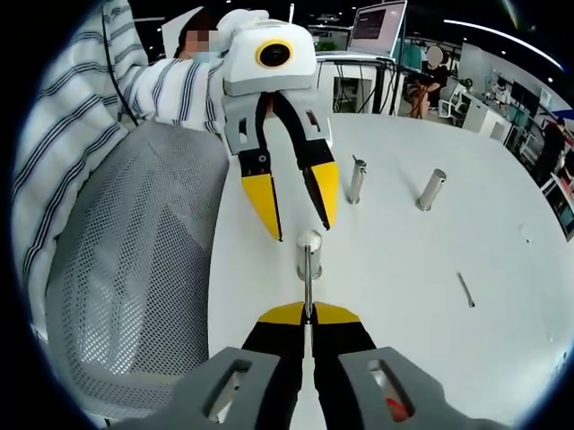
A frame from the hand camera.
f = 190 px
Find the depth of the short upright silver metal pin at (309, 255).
13.5 centimetres

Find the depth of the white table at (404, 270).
18.4 centimetres

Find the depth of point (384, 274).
18.4 centimetres

